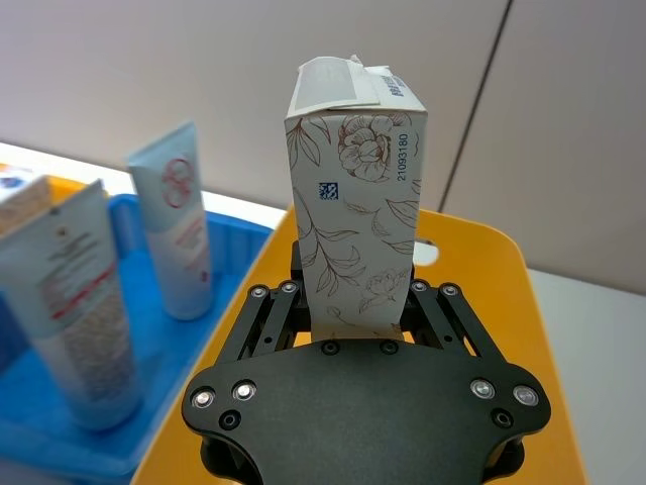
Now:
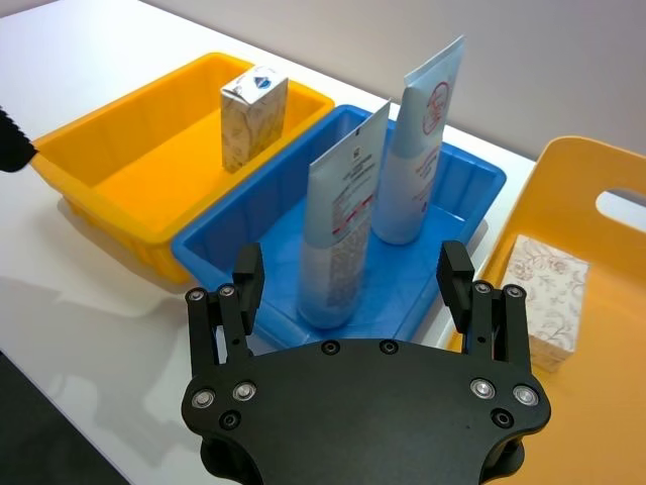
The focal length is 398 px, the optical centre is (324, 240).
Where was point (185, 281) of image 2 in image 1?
out of view
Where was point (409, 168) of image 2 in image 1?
[168, 241]
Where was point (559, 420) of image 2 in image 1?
hidden
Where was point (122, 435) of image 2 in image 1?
out of view
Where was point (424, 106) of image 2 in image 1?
[159, 182]
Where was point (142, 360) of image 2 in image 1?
out of view
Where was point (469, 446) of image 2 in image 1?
on the gripper
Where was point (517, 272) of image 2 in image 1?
hidden
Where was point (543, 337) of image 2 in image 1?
hidden
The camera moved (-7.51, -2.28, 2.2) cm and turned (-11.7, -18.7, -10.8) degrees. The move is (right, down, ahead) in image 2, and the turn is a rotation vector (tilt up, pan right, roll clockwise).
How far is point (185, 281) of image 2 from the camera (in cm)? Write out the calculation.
Match in image 1: out of view, so can't triangulate
Depth ≈ 33.7 cm
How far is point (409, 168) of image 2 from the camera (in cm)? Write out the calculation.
Match in image 1: (168, 241)
Lens distortion: small
With the camera's turn undone = (168, 241) rotated by (11.7, 18.7, 10.8) degrees = (313, 145)
Shift in x = 313 - 409 = -96 px
Pixels from centre = 313 - 324 = -11 px
Depth = (focal length · move right - pixels from centre · move ahead) / shift = (398 · (-7.51) - (-11) · 2.2) / (-96) = (-2988.98 - (-24.2)) / (-96) = -2964.78 / (-96) = 30.9 cm
